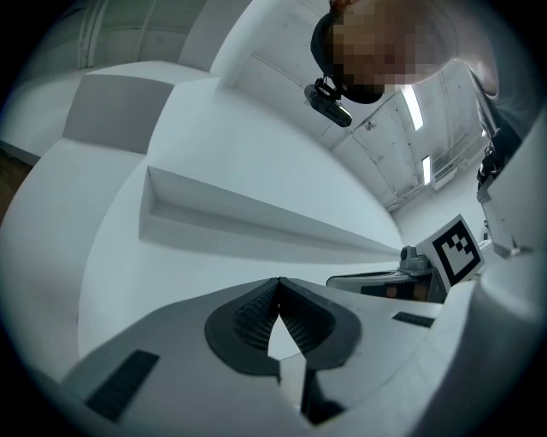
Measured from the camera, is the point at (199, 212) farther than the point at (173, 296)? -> Yes.
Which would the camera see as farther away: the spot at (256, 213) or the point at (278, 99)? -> point at (278, 99)
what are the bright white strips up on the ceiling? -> ceiling lights
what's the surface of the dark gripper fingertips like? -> The dark fingertips have a ridged, ribbed texture.
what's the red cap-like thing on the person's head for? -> It's black, not red.
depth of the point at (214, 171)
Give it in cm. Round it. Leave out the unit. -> 35
